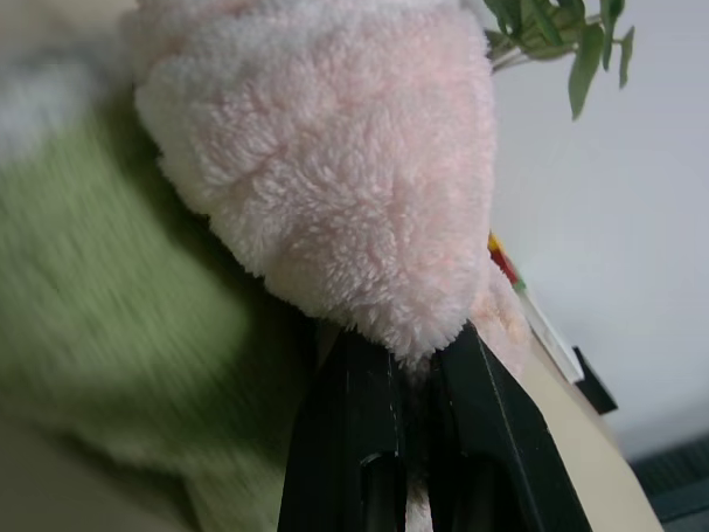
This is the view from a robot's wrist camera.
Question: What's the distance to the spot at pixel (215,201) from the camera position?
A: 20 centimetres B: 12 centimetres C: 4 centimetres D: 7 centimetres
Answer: D

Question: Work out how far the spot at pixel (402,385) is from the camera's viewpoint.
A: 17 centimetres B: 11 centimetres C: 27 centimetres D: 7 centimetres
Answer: D

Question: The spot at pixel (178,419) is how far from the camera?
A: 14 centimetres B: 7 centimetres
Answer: B

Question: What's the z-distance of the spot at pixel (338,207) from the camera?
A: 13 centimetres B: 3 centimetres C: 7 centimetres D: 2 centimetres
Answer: C

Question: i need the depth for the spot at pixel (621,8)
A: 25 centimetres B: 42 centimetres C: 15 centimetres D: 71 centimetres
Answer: B

